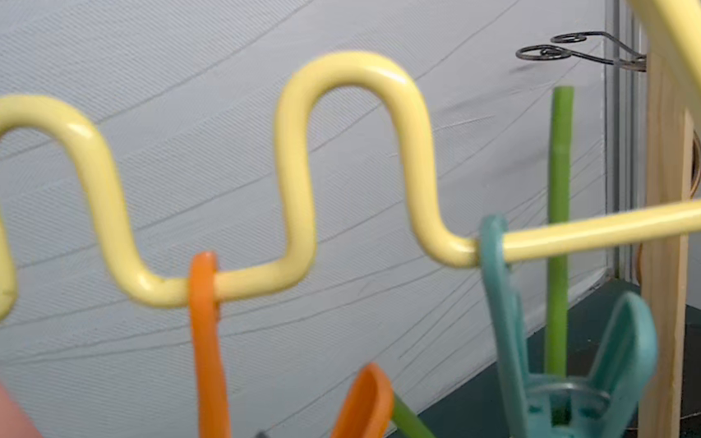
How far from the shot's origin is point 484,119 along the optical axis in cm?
57.4

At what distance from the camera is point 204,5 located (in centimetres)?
40.0

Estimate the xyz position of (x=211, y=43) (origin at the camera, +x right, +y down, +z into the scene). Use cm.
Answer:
(-9.8, -12.2, 41.0)

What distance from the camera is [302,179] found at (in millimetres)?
89

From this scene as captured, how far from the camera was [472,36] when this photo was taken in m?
0.537

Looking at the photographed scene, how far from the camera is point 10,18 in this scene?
1.142 feet

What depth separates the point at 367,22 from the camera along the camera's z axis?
18.57 inches

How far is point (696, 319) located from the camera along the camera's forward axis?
2.090ft

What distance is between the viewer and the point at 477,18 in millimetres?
534

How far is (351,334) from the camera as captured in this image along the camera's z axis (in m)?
0.548

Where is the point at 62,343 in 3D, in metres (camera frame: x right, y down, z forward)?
(-0.191, 0.077, 0.414)

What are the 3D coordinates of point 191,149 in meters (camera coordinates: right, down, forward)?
(-0.114, -0.050, 0.424)

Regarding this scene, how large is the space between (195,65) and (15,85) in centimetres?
10.7
